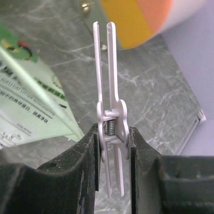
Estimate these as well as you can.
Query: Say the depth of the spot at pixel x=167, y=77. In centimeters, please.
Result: 59.3
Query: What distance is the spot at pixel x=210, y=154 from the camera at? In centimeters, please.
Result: 55.1
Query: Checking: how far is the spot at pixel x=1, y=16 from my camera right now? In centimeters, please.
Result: 37.0
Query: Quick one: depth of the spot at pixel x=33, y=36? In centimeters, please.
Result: 39.6
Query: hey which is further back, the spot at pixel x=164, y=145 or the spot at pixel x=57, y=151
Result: spot at pixel x=164, y=145
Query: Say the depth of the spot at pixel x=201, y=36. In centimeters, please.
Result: 51.7
